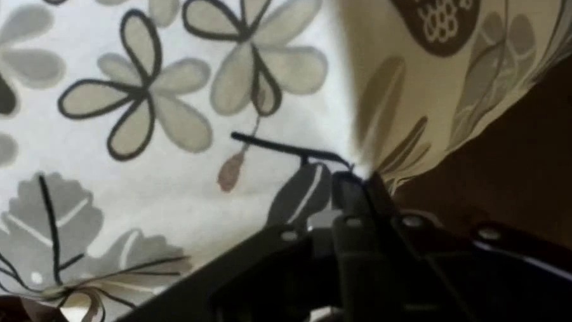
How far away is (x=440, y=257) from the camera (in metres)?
0.106

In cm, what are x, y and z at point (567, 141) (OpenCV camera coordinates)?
(28.2, -1.9, 47.3)

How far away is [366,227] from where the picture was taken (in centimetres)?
12.7

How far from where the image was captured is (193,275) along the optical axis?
0.345ft

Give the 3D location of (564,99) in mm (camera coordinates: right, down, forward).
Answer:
(278, -62, 471)

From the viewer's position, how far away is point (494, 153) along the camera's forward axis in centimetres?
51.0

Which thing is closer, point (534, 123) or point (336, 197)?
point (336, 197)

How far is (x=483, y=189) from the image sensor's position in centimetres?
51.4

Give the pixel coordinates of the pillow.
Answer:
(133, 43)

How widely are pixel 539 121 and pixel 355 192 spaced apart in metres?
0.414

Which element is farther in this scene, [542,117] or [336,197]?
[542,117]

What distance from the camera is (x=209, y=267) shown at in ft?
0.356

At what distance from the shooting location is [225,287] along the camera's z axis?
0.330 feet

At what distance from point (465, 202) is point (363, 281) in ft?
1.510

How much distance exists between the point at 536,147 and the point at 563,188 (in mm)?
48

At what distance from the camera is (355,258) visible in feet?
0.344
